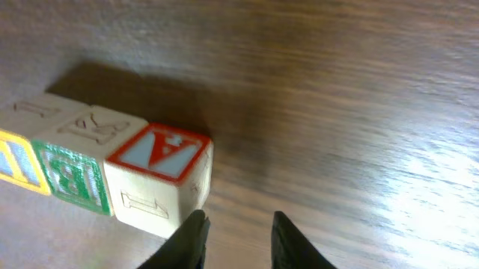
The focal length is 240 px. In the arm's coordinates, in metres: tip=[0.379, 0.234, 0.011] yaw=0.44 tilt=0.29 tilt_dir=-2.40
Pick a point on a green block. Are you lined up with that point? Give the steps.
Green block: pixel (72, 170)
Spot straight below the gripper: (248, 191)
Gap right in the picture ≈ -0.060 m
Gap up in the picture ≈ 0.021 m
Picture right, in the arm's axes = (cos(yaw), sin(yaw)) = (cos(0.44), sin(0.44)) = (0.905, 0.426)
Picture up, in the arm's axes = (-sin(yaw), cos(yaw)) = (-0.426, 0.905)
Move = gap right × picture right + gap up × picture up = -0.060 × (0.905, 0.426) + 0.021 × (-0.426, 0.905) = (-0.063, -0.007) m
Goal = tip + move = (0.379, 0.234) + (-0.063, -0.007) = (0.316, 0.227) m
Distance to move = √((-0.063)² + (-0.007)²) = 0.063 m
Lined up (within 0.02 m)? 0.063 ≥ 0.02, so no
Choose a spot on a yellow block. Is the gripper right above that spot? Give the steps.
Yellow block: pixel (20, 170)
Spot straight below the gripper: (248, 191)
Gap right in the picture ≈ -0.088 m
Gap up in the picture ≈ 0.015 m
Picture right, in the arm's axes = (cos(yaw), sin(yaw)) = (cos(0.44), sin(0.44)) = (0.905, 0.426)
Picture up, in the arm's axes = (-sin(yaw), cos(yaw)) = (-0.426, 0.905)
Move = gap right × picture right + gap up × picture up = -0.088 × (0.905, 0.426) + 0.015 × (-0.426, 0.905) = (-0.086, -0.024) m
Goal = tip + move = (0.379, 0.234) + (-0.086, -0.024) = (0.293, 0.210) m
Distance to move = √((-0.086)² + (-0.024)²) = 0.089 m
Lined up (within 0.02 m)? 0.089 ≥ 0.02, so no
